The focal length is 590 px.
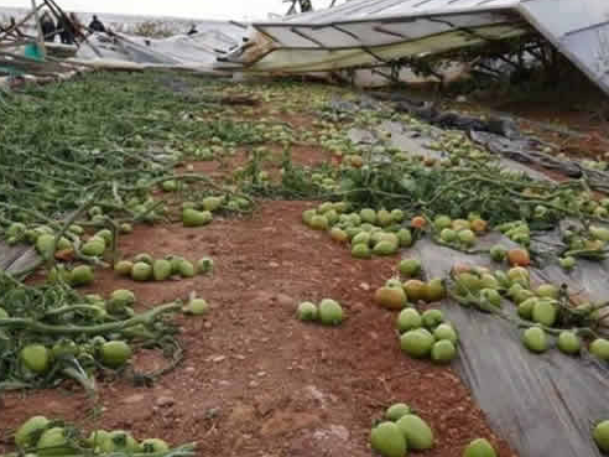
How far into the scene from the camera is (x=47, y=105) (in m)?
6.29

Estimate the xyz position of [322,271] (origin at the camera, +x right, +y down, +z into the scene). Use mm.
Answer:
(86, 206, 2776)

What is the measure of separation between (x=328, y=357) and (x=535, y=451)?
72 centimetres

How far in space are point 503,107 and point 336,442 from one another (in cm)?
1064

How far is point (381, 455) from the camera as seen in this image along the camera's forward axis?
1569 millimetres

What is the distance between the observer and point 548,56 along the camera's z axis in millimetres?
12502

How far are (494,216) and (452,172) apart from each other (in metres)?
0.72

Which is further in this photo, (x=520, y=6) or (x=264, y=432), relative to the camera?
(x=520, y=6)

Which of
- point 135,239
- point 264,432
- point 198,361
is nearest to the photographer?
point 264,432

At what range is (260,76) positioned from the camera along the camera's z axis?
571 inches

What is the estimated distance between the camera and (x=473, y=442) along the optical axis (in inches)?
59.8

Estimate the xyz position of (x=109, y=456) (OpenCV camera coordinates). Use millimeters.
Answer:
(-447, 522, 1348)

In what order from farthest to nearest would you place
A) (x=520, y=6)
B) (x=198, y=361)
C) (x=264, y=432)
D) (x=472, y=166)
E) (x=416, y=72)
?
(x=416, y=72) → (x=520, y=6) → (x=472, y=166) → (x=198, y=361) → (x=264, y=432)

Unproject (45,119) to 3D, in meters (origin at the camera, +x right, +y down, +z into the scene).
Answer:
(-2.22, -0.93, 5.06)

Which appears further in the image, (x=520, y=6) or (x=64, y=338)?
(x=520, y=6)

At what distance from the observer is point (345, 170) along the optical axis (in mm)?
4040

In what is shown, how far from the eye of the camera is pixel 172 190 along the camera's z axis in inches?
161

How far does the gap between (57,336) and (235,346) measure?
0.59m

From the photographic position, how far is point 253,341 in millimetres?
2137

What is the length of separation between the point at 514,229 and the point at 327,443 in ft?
6.74

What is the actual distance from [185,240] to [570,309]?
1.92 metres

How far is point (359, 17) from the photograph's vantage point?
1086 centimetres

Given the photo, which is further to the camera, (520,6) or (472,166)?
(520,6)
